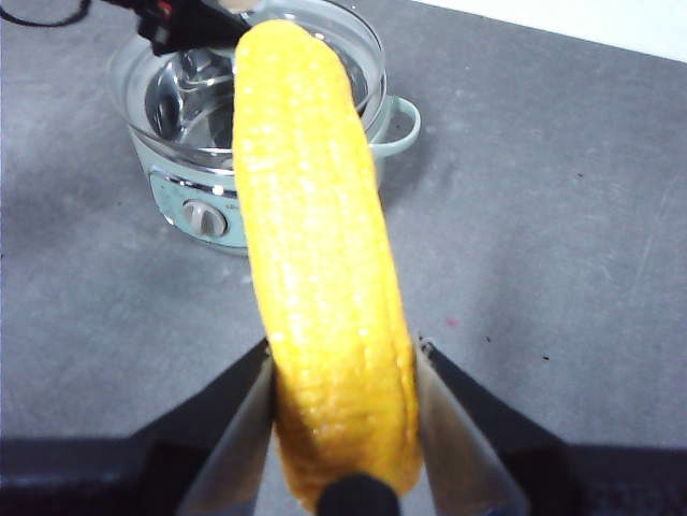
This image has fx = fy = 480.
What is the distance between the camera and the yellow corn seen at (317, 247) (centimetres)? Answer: Roughly 11.1 cm.
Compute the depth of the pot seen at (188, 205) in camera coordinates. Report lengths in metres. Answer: Roughly 0.408 m.
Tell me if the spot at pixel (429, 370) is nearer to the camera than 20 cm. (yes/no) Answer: Yes.
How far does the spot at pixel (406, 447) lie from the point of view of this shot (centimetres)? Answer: Roughly 11.1 cm.
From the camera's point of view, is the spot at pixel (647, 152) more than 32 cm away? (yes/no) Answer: Yes.
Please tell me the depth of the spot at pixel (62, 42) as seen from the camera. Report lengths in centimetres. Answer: Roughly 67.3 cm.
